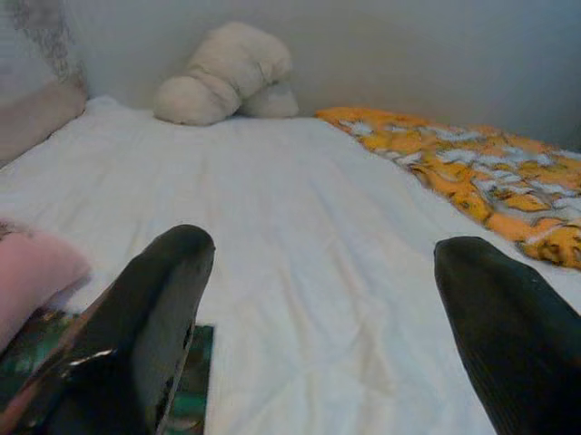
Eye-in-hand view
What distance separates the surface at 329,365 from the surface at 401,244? 257 millimeters
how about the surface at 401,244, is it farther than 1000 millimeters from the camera No
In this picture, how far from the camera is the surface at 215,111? 1020 millimeters
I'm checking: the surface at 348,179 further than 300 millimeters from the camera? Yes
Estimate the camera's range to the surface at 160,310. 67 millimeters
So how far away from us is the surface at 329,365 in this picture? 317 millimeters
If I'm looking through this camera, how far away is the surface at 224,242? 476 millimeters
